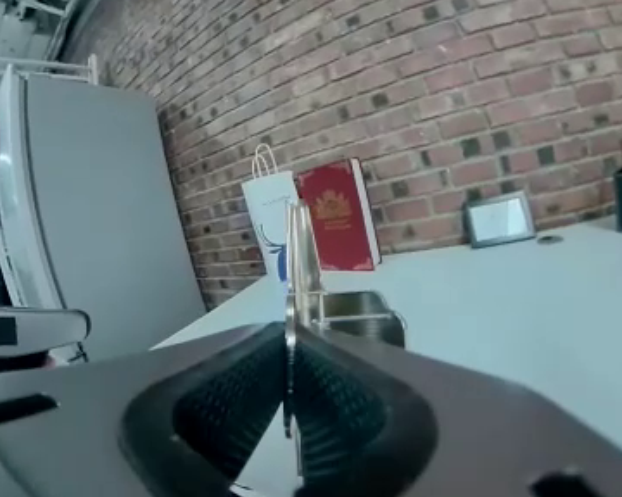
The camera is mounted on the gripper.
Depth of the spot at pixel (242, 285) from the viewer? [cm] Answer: About 97.1 centimetres.
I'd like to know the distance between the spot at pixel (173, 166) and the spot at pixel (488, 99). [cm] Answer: About 109.3 centimetres.
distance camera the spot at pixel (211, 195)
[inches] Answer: About 35.6 inches.
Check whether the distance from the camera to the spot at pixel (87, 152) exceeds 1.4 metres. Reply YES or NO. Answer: NO.
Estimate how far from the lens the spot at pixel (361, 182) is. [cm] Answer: About 57.9 centimetres.
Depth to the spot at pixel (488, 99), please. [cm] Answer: About 48.4 centimetres.
